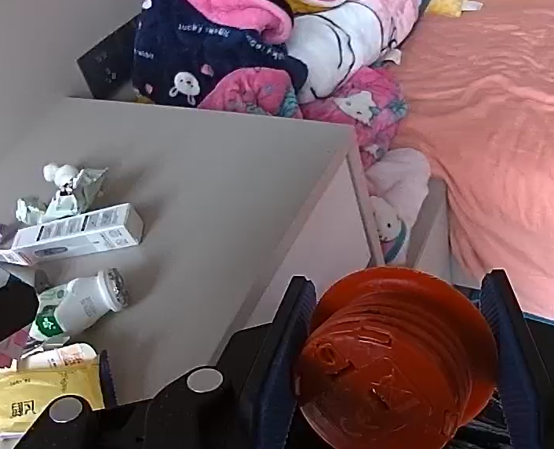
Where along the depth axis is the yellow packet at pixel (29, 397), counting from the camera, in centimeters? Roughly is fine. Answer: 28
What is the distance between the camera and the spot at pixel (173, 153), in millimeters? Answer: 486
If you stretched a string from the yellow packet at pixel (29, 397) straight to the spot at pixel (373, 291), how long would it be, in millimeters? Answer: 287
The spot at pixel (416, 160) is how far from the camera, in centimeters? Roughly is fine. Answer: 77
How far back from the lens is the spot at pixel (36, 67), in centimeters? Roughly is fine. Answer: 63
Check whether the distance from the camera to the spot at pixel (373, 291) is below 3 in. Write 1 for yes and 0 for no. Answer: 0
